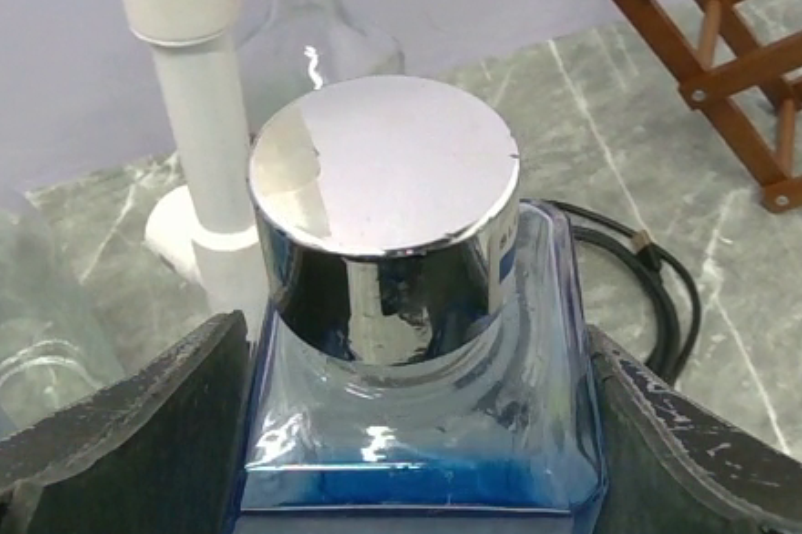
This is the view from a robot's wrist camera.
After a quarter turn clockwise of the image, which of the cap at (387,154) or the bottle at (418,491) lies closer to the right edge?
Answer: The cap.
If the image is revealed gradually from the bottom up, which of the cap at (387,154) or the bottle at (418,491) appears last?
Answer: The cap.
